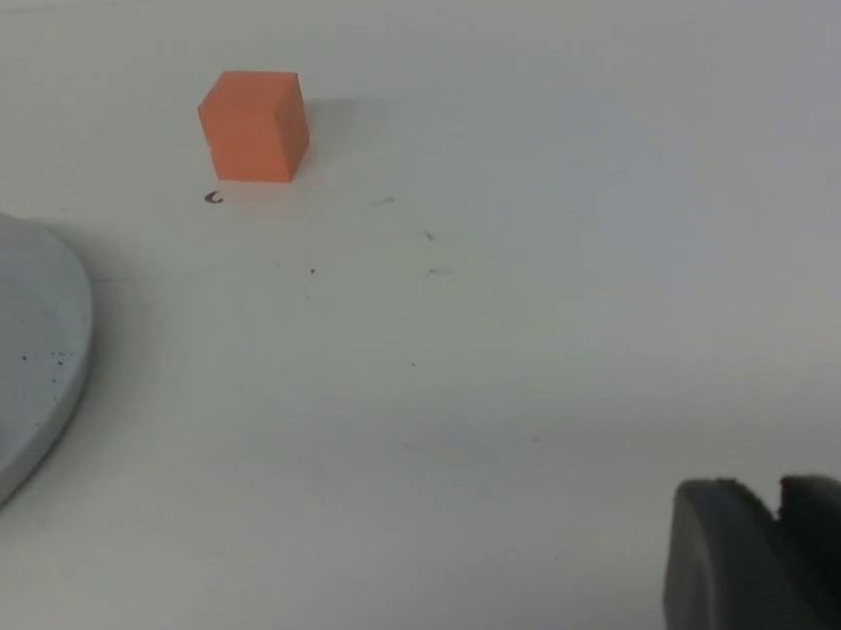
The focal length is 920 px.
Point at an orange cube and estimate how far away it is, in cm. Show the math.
Pixel: (254, 125)
Endpoints: (252, 183), (255, 72)
Span in pixels = √((255 − 252)² + (183 − 72)²) = 111 px
Actual span ≈ 4.8 cm
Distance = focal length × actual span ÷ span in pixels = 920 × 4.8 ÷ 111 = 39.8 cm
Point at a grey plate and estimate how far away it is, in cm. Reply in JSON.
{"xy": [21, 290], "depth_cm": 36.9}
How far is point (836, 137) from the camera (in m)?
0.391
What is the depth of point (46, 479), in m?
0.301
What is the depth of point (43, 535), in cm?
28.6
